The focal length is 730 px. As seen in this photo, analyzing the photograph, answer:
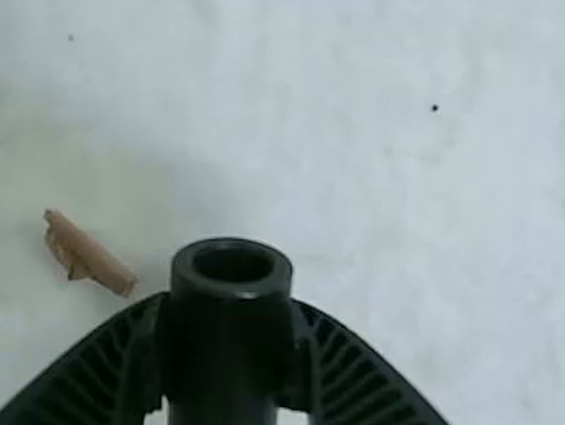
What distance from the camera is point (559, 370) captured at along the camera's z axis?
0.150m

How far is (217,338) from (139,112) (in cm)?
4.8

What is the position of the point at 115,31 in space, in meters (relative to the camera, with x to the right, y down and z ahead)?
(-0.031, -0.033, 0.134)

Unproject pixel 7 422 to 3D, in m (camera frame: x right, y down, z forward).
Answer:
(-0.037, 0.028, 0.097)

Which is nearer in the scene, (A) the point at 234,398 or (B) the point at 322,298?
(A) the point at 234,398

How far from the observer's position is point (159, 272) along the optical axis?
0.143 m

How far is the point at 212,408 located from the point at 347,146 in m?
0.055

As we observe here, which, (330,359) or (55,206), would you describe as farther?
(55,206)

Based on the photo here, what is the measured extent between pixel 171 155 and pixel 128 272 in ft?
0.078

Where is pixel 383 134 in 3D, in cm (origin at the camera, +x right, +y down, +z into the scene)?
(1.9, -1.5, 13.9)

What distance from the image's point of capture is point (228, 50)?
0.443 ft

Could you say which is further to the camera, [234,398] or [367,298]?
[367,298]

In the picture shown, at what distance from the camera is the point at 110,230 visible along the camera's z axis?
5.55 inches

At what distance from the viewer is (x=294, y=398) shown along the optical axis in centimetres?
11.9

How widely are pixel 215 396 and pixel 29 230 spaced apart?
0.051 meters

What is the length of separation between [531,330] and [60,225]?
96mm

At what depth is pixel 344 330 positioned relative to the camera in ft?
0.394

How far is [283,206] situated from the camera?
141 mm

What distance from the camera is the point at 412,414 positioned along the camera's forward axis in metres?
0.101

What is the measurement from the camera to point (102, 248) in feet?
0.463

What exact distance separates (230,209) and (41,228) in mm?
37
